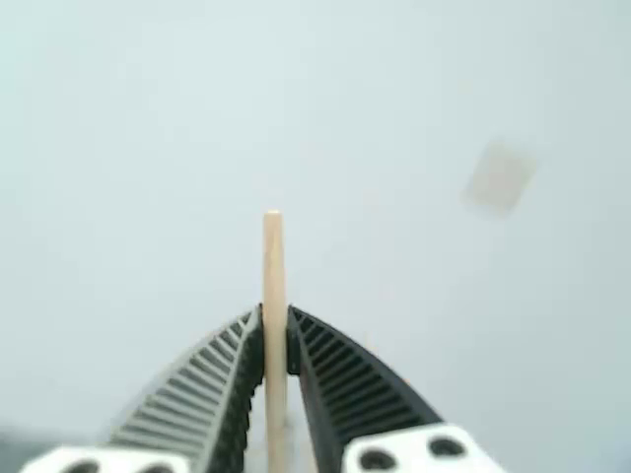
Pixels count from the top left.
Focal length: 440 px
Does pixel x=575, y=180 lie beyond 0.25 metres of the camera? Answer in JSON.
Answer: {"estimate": true}
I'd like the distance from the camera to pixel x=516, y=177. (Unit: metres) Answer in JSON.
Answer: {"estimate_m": 0.437}
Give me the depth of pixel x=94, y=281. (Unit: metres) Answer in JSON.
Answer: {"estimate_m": 0.461}
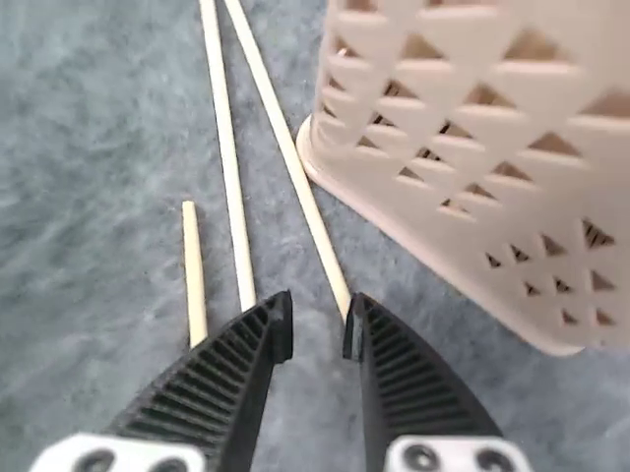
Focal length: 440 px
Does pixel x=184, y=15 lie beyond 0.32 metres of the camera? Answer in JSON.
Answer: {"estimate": false}
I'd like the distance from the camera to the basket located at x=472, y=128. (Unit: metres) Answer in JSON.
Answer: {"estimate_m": 0.105}
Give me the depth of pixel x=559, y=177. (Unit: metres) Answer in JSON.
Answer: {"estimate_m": 0.099}
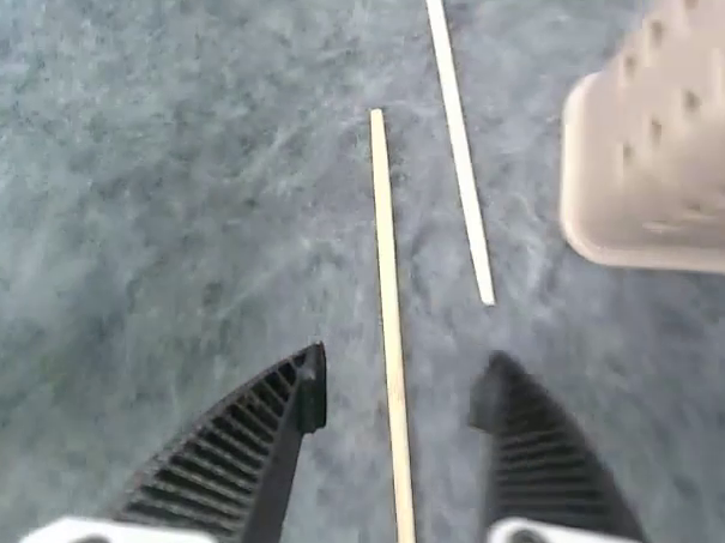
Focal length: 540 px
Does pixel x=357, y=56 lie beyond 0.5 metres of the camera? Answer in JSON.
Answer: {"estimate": false}
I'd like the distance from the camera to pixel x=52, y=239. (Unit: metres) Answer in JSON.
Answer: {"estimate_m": 0.207}
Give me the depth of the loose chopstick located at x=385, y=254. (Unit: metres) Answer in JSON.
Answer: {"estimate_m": 0.200}
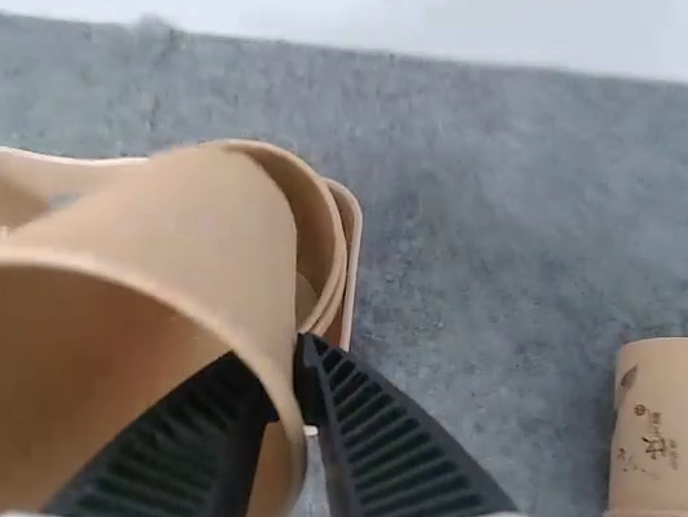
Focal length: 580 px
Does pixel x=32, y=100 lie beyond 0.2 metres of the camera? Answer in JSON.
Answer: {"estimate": true}
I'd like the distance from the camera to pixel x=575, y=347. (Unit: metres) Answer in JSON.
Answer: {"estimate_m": 0.347}
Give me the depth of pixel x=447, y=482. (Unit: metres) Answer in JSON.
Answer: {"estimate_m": 0.089}
